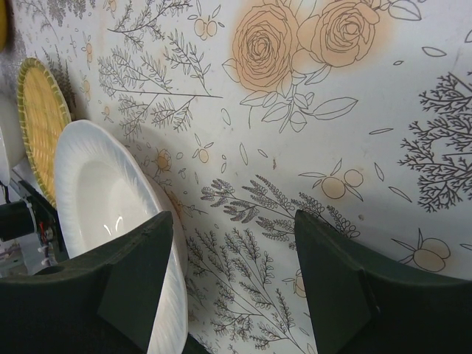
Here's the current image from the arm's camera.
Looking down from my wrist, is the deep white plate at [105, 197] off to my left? yes
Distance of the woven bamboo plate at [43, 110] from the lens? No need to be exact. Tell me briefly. Roughly 35 cm.
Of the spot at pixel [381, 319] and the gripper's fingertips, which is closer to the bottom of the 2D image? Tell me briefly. The spot at pixel [381, 319] is nearer the bottom of the 2D image than the gripper's fingertips.
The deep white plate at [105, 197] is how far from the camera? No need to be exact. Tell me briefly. The camera is 27 cm from the deep white plate at [105, 197].
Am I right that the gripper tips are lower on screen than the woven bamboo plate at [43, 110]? Yes.
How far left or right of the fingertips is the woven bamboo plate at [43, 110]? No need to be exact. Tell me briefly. I'd say 24 cm left.
